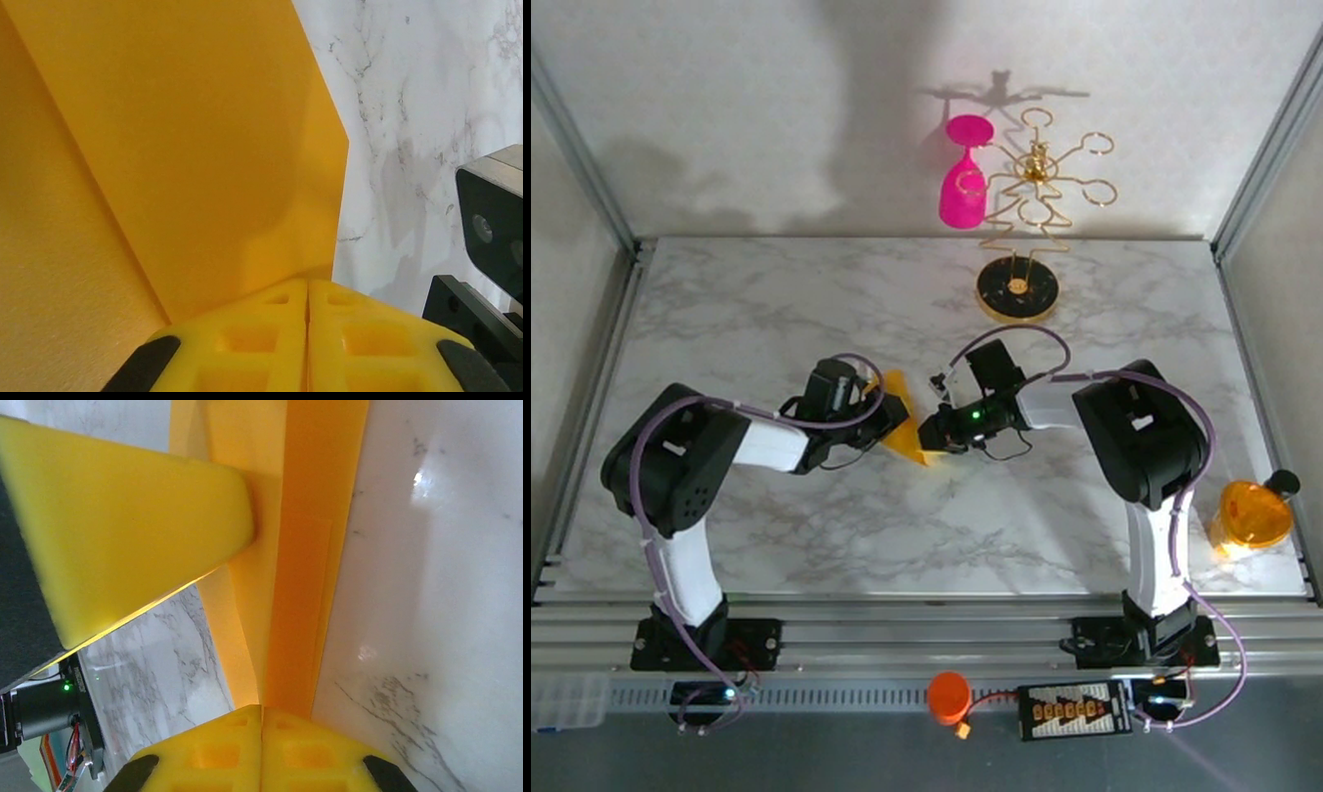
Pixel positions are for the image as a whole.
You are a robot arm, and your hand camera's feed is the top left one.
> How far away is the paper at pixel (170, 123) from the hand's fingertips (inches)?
2.1 inches.
